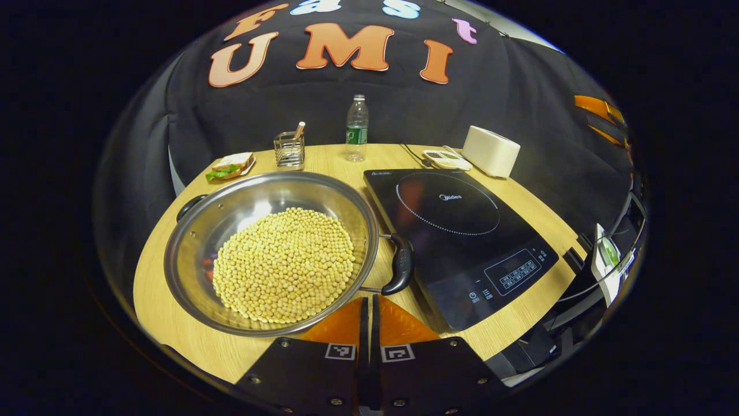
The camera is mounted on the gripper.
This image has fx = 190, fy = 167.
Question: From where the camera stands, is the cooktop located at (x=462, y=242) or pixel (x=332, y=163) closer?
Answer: In the depth comparison of the cooktop located at (x=462, y=242) and pixel (x=332, y=163), the closer one is the cooktop located at (x=462, y=242).

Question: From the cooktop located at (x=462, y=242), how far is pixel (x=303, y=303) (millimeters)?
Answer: Pixel (x=303, y=303) lies at a distance from the cooktop located at (x=462, y=242) of about 212 mm.

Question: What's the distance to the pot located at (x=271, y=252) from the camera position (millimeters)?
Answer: The z-distance from the camera to the pot located at (x=271, y=252) is 220 mm.

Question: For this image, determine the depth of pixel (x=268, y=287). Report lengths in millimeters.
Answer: Measured from the camera, pixel (x=268, y=287) is 176 mm away.

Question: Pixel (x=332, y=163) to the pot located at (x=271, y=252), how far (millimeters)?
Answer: Between pixel (x=332, y=163) and the pot located at (x=271, y=252), the distance is 363 mm.

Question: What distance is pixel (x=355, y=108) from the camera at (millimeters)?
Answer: Seen from the camera, pixel (x=355, y=108) lies at a depth of 447 mm.

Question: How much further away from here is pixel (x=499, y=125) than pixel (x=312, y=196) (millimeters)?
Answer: The depth gap between pixel (x=312, y=196) and the farther pixel (x=499, y=125) is 317 mm.

